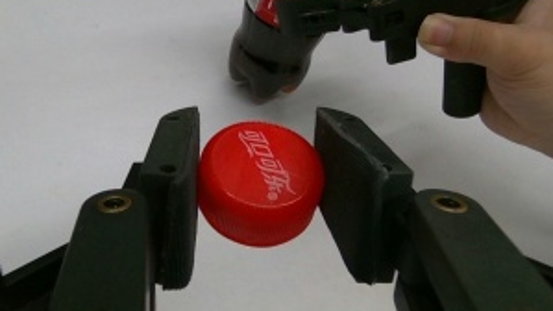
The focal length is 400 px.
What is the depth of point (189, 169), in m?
0.084
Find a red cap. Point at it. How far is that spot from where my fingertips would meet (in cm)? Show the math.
Where the fingertips would meet: at (263, 165), depth ≈ 11.4 cm
Red cap: at (261, 184), depth ≈ 9.5 cm
Ahead = object depth - fingertip depth = 9.5 - 11.4 = -1.9 cm
Right of the fingertips ≈ -0.2 cm
Down from the fingertips ≈ 0.3 cm
Straight-line distance = √(ahead² + right² + down²) = √((-1.9)² + (-0.2)² + 0.3²) = 1.9 cm
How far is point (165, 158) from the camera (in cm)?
8.6
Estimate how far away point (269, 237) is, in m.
0.094
